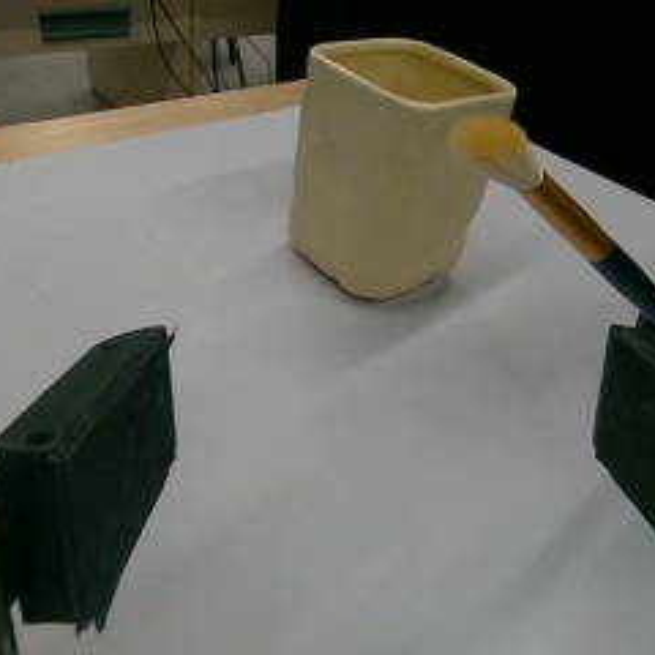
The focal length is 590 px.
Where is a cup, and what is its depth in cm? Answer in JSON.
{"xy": [386, 189], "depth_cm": 26.2}
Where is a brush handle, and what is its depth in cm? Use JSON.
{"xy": [615, 266], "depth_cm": 14.1}
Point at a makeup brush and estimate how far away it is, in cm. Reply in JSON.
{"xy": [492, 143], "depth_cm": 10.7}
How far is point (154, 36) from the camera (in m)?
1.408
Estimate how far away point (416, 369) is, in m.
0.279
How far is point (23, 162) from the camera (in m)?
0.370
